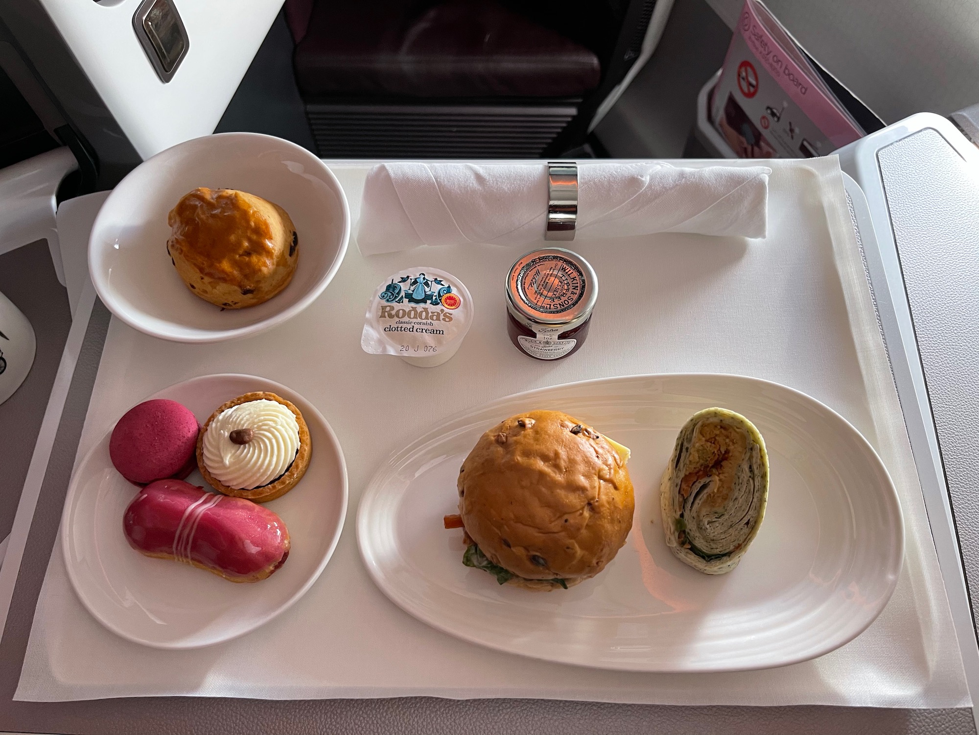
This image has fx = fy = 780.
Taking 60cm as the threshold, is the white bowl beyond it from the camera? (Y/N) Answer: N
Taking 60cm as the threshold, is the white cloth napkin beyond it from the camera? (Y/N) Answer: N
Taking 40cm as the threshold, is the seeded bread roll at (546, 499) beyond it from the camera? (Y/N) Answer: N
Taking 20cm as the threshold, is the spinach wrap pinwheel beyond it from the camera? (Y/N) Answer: Y
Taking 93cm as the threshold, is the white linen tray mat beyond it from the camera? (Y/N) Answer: N
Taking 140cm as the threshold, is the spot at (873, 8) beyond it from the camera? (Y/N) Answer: N
